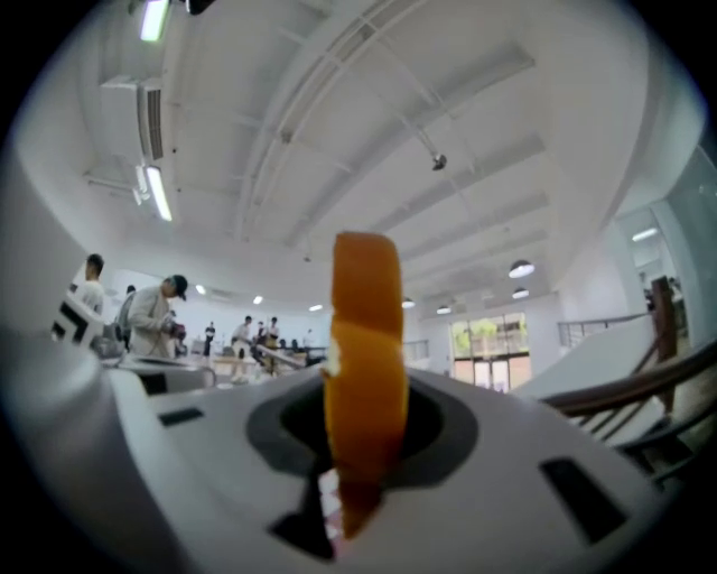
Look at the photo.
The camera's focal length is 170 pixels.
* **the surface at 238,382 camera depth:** 1.36 m
